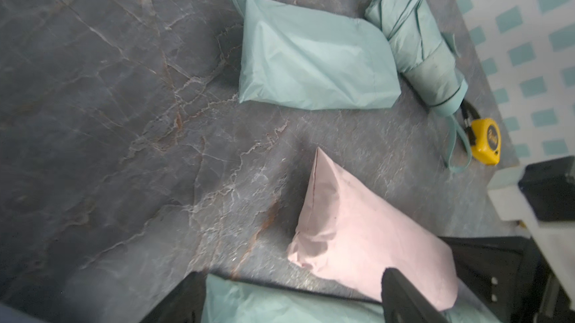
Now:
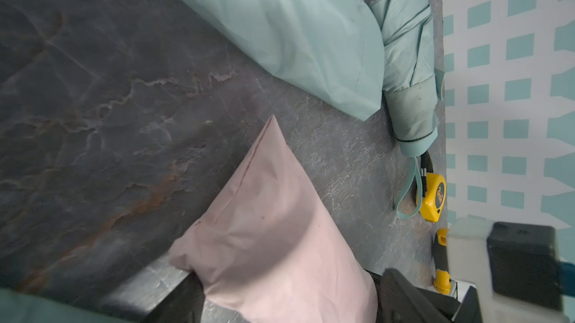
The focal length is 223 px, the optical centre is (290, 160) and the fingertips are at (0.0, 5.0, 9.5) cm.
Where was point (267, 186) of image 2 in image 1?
[331, 197]
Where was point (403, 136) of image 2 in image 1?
[433, 102]
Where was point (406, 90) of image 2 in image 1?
[421, 64]
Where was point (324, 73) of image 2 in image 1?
[346, 92]
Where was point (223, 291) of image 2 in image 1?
[325, 269]
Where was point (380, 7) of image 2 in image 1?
[375, 14]
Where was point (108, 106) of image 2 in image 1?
[234, 174]
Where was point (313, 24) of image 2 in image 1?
[328, 66]
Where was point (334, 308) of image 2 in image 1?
[406, 264]
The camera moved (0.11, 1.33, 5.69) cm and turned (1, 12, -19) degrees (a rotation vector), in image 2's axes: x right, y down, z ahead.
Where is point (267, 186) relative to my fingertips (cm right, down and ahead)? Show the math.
Match in image 1: (331, 197)
Lens distortion: small, but non-square pixels can throw off triangulation
Depth by eye ≈ 10.4 cm
Right of the camera = (x - centre x) · depth / focal length = (267 - 290) · 10.4 / 223 = -1.1 cm
Down from the camera = (y - centre y) · depth / focal length = (186 - 160) · 10.4 / 223 = 1.2 cm
Offset = (right, down, depth) - fingertips = (-1.1, 1.2, 10.4) - (0.0, 5.0, 9.5) = (-1.1, -3.8, 0.9) cm
Between the fingers? no
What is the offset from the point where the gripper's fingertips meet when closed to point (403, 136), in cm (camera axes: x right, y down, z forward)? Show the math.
Match in image 1: (433, 102)
Lens distortion: small
With the camera's turn undone = (433, 102) rotated by (-1, -12, 19) degrees = (383, 149)
Disparity in x = 383 - 403 = -20 px
Pixels from centre = 383 - 290 = 93 px
Depth = (focal length · move right - pixels from centre · move ahead) / disparity = (223 · 0.11 - 93 · 5.69) / (-20) = (24.53 - 529.17) / (-20) = -504.64 / (-20) = 25.2 cm
Right of the camera ≈ 12.7 cm
Down from the camera ≈ -2.5 cm
Offset = (right, down, depth) - fingertips = (12.7, -2.5, 25.2) - (0.0, 5.0, 9.5) = (12.7, -7.5, 15.7) cm
Between the fingers? no
